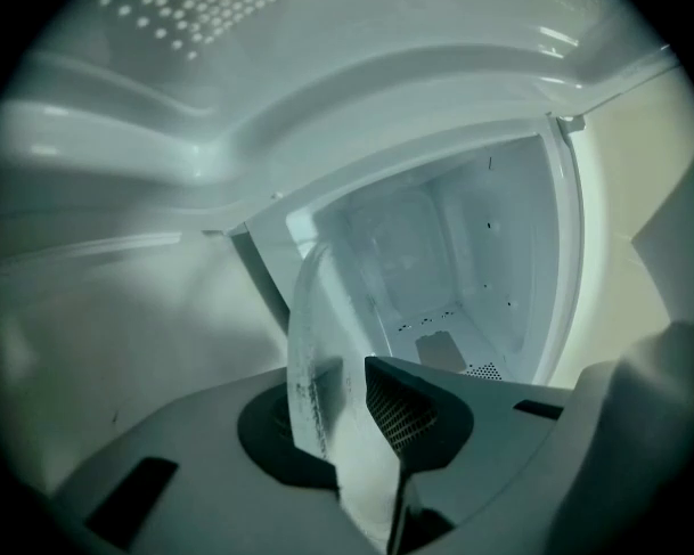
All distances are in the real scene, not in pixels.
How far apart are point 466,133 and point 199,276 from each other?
0.17 m

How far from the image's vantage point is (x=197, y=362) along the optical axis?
0.222 ft

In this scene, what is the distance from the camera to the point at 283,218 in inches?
3.74

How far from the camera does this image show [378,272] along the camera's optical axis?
37.1cm

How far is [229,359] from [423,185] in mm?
371

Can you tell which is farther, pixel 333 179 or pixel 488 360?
pixel 488 360

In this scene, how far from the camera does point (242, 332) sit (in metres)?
0.10

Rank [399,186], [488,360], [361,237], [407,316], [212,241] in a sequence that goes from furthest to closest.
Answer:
1. [407,316]
2. [361,237]
3. [399,186]
4. [488,360]
5. [212,241]

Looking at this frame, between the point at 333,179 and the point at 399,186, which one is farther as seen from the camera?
the point at 399,186

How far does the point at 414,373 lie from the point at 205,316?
114 millimetres

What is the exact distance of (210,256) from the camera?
3.64 inches

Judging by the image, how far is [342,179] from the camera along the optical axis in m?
0.08

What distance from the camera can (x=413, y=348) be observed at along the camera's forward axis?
0.31m

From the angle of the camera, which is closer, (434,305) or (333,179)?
(333,179)

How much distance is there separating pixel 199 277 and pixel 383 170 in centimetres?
11.9

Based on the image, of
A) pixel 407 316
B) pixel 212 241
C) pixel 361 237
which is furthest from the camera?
pixel 407 316

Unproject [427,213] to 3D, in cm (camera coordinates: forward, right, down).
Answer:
(30.9, 16.0, -12.6)

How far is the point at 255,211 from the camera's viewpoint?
0.09m

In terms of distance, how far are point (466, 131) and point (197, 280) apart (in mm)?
169

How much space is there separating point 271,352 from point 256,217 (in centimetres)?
9.7

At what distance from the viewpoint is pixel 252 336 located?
0.11m

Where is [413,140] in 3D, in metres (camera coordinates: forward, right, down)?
(0.068, 0.033, -0.068)

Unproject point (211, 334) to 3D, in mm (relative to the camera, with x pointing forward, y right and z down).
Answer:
(81, -77, 33)
